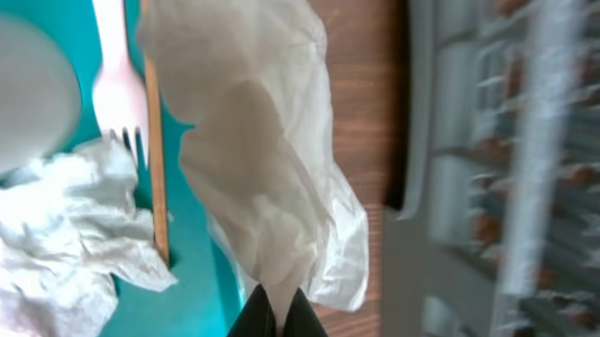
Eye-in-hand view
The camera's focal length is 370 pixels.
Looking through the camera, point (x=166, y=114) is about 19.3 cm away.
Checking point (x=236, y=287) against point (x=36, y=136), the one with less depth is point (x=36, y=136).
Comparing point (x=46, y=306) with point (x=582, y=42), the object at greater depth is point (x=46, y=306).
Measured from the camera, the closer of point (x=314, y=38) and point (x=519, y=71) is point (x=519, y=71).
